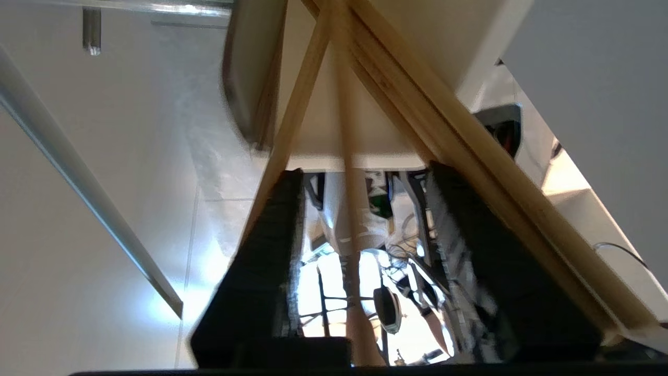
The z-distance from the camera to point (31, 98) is 10.8 inches.
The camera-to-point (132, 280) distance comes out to 18.2 inches.
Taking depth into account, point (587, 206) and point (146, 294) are 59.2 inches apart.
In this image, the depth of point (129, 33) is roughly 18.7 inches.
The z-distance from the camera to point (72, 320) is 12.6 inches.
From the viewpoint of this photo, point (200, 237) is 37.0 inches away.
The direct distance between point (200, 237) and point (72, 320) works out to 24.8 inches.
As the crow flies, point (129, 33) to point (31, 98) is 9.9 inches.
